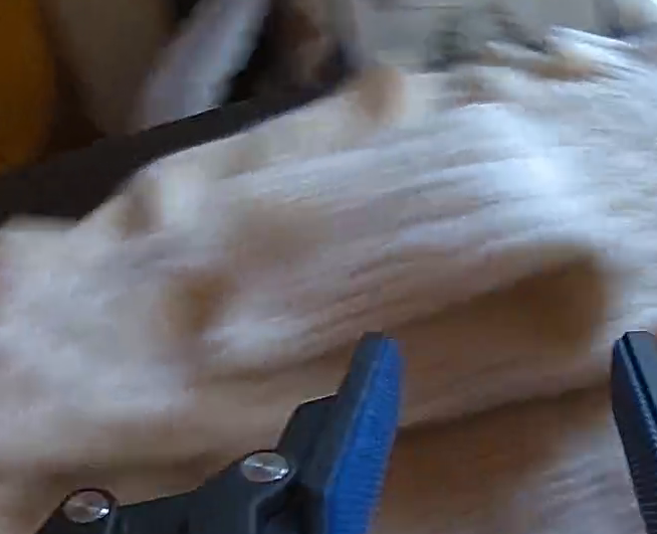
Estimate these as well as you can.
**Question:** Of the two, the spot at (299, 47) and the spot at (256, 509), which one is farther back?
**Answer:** The spot at (299, 47).

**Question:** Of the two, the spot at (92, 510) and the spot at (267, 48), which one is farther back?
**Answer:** The spot at (267, 48).

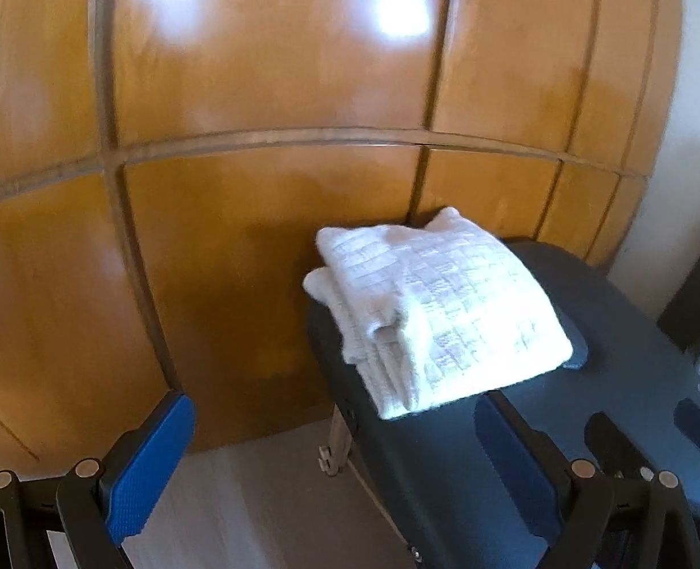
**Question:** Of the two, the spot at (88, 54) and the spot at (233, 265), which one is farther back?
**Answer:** The spot at (233, 265).

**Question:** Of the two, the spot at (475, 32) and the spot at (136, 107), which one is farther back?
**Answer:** The spot at (475, 32).

